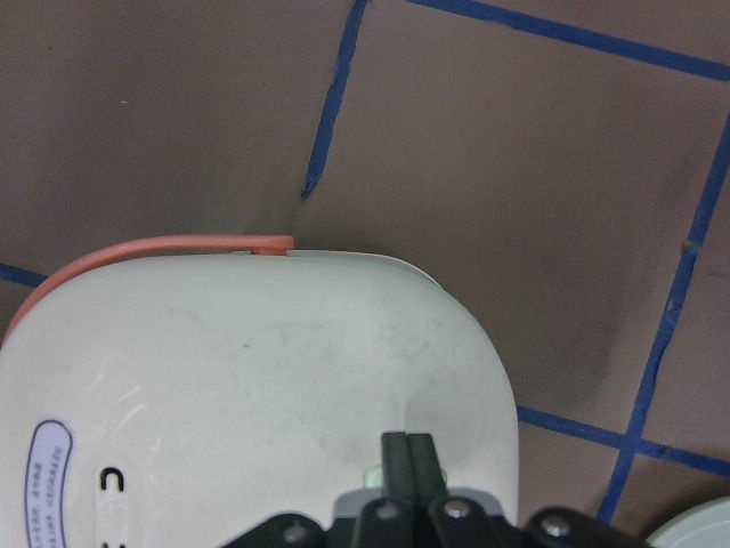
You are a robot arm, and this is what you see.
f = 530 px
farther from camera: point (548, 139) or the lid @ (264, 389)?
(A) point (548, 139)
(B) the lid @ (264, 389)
(A)
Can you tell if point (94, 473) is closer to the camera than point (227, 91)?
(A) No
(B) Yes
(B)
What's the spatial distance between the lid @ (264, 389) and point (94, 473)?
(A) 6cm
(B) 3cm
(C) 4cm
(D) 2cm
(A)
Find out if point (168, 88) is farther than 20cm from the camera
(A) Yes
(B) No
(A)
